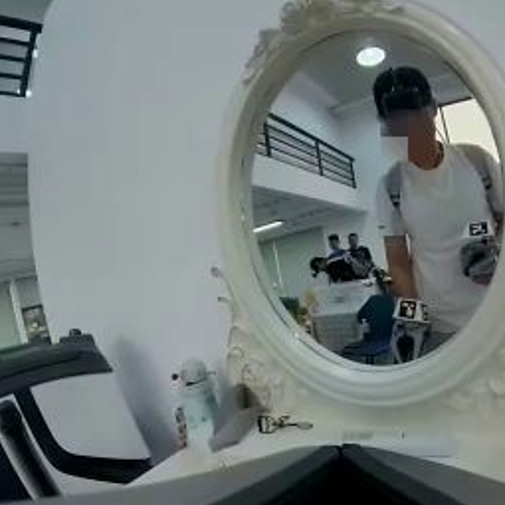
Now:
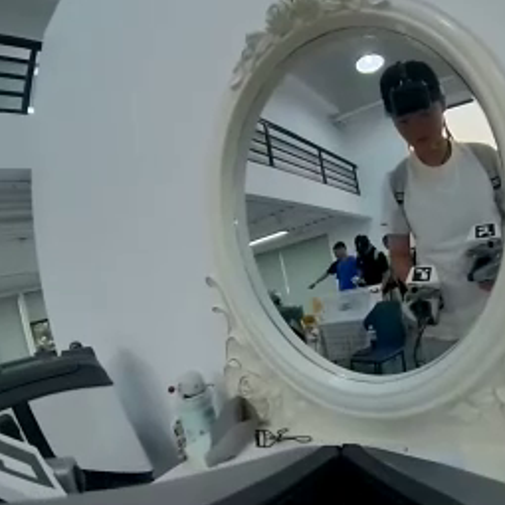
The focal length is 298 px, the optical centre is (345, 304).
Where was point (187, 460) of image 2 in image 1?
[187, 446]
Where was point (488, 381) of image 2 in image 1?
[481, 373]
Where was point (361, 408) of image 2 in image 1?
[361, 397]
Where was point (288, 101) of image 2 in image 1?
[292, 95]
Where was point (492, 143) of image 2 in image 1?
[489, 146]
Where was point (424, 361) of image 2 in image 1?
[421, 353]
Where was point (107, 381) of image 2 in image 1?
[107, 368]
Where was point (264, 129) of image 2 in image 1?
[266, 121]
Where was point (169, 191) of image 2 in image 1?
[175, 181]
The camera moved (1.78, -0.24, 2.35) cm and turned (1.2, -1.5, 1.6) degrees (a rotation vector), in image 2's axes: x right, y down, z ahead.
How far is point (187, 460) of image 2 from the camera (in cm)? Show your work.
In image 1: (187, 446)
Lens distortion: too large to triangulate
Depth ≈ 63.5 cm
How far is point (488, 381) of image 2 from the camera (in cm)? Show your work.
In image 1: (481, 373)
Lens distortion: too large to triangulate
Depth ≈ 36.8 cm
